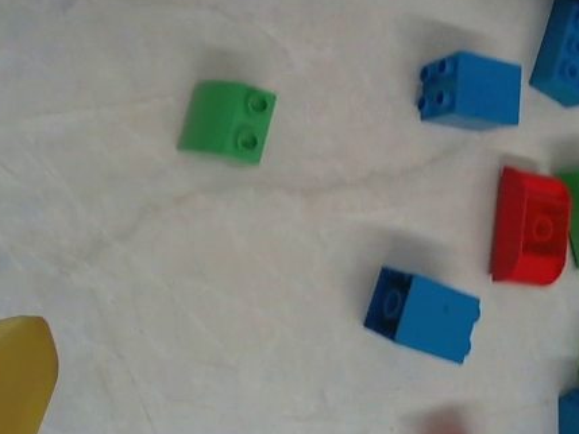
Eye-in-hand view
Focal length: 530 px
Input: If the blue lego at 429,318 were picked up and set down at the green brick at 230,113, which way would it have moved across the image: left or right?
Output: Left.
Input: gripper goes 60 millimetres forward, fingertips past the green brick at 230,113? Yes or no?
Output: No.
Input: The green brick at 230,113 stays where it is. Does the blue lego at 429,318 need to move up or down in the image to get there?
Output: Up.
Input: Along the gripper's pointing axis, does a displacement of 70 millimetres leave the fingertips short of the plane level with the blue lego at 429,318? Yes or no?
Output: Yes.
